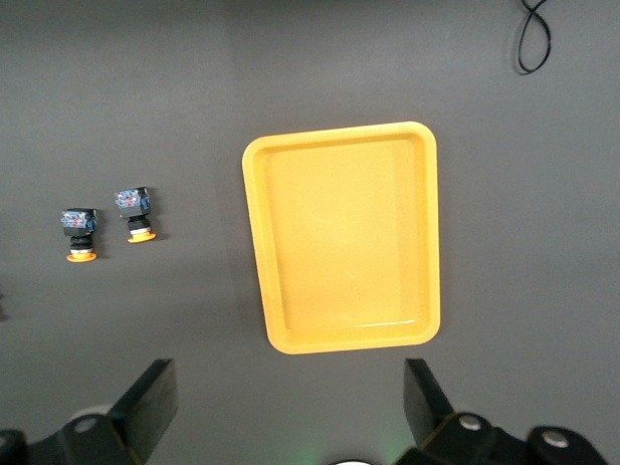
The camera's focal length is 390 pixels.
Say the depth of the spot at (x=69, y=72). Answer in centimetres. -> 54.3 cm
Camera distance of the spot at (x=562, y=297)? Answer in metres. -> 0.603 m
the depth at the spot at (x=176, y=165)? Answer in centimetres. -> 57.2 cm
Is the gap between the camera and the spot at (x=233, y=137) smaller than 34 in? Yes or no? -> Yes
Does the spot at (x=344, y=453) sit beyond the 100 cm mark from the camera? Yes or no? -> No
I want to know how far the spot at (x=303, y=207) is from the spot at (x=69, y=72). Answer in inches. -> 15.0 in
